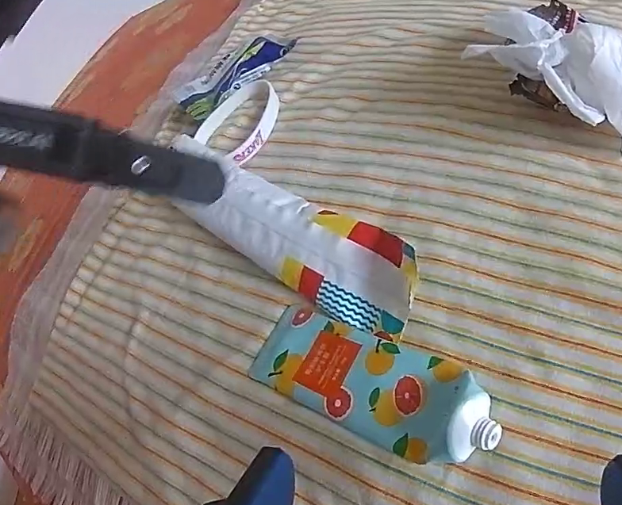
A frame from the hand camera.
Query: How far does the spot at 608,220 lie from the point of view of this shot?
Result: 16.8 cm.
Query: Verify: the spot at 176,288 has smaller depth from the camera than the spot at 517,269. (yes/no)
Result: No.
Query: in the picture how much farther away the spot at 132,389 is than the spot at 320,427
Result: 6.5 cm.
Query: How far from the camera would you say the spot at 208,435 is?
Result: 20.4 cm.
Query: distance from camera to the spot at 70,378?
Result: 28.1 cm.
